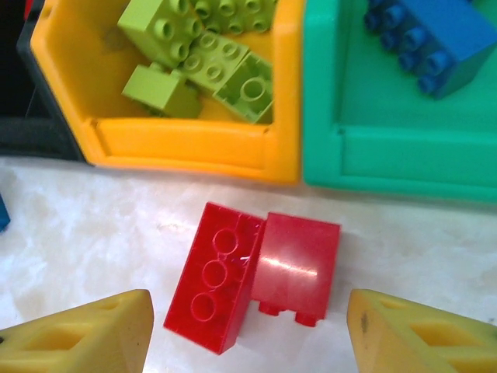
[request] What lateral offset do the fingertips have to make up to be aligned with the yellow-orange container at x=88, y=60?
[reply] 8.2 cm to the left
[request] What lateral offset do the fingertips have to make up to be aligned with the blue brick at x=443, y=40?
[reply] 8.1 cm to the right
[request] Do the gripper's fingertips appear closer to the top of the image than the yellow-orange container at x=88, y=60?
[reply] no
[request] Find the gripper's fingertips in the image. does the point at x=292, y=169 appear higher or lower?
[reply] higher
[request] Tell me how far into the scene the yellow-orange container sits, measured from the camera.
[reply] about 15.4 cm
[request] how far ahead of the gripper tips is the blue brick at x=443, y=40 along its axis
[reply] about 7.3 cm
